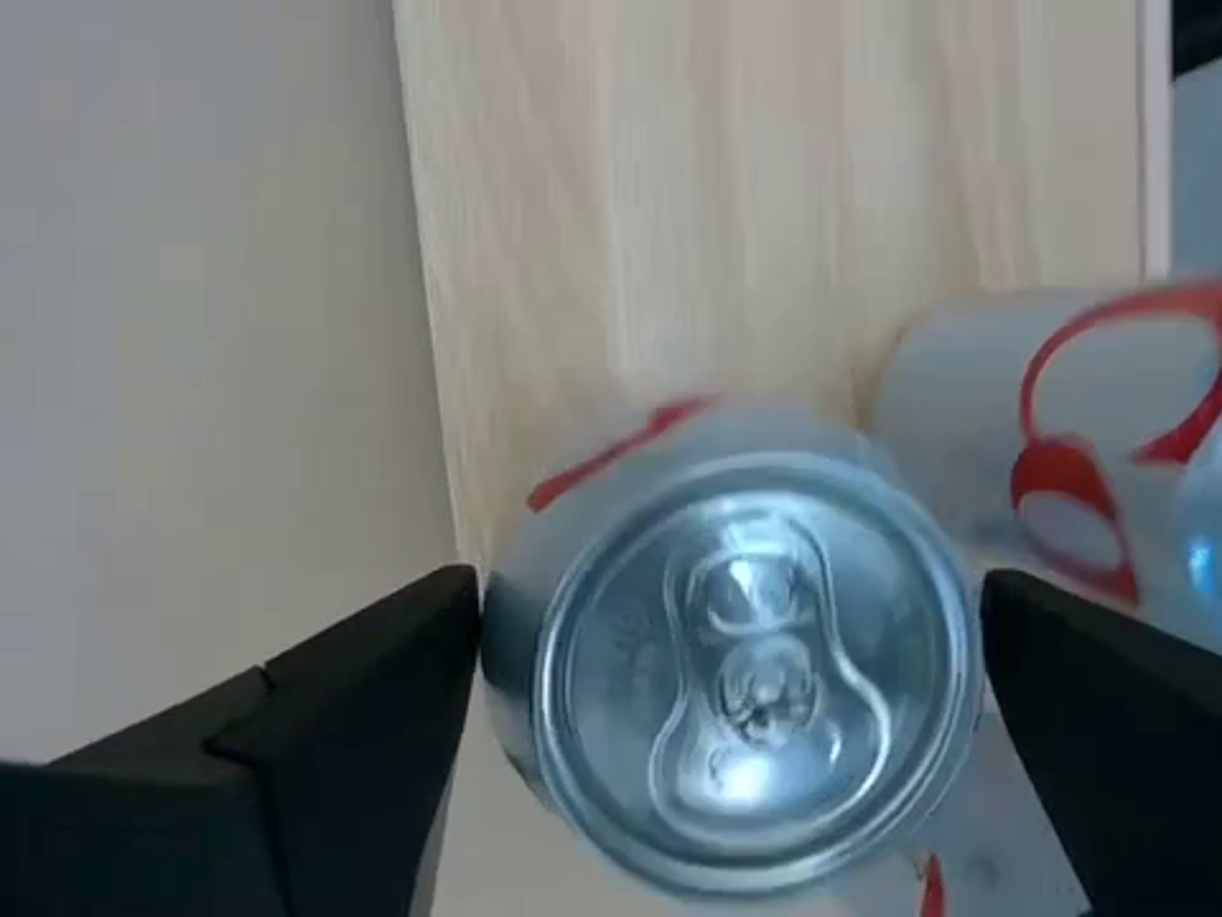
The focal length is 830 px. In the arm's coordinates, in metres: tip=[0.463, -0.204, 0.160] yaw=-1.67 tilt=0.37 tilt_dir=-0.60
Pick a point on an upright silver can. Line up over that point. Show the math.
Upright silver can: at (729, 640)
Where the gripper would land: (737, 602)
Gap right in the picture ≈ -0.006 m
Gap up in the picture ≈ 0.000 m
Picture right, in the arm's axes = (cos(yaw), sin(yaw)) = (cos(-1.67), sin(-1.67)) = (-0.099, -0.995)
Picture up, in the arm's axes = (-sin(yaw), cos(yaw)) = (0.995, -0.099)
Move = gap right × picture right + gap up × picture up = -0.006 × (-0.099, -0.995) + 0.000 × (0.995, -0.099) = (0.001, 0.006) m
Goal = tip + move = (0.463, -0.204) + (0.001, 0.006) = (0.464, -0.198) m
Distance to move = √(0.001² + 0.006²) = 0.006 m
Lined up before moving (within 0.02 m)? 0.006 < 0.02, so yes
